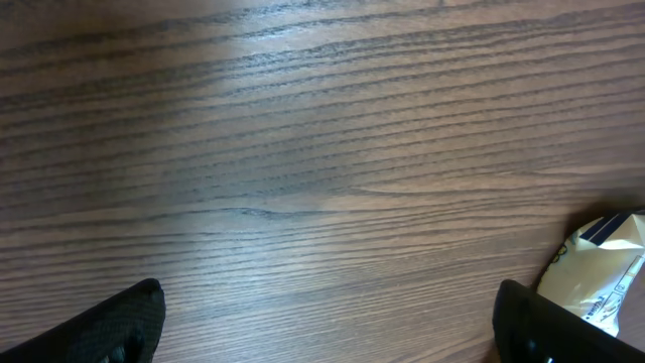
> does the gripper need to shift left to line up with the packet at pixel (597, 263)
no
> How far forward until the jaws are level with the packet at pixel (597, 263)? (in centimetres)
about 13.9 cm
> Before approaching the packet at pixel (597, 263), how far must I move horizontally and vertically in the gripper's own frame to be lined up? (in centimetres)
22.4 cm to the right and 10.4 cm down
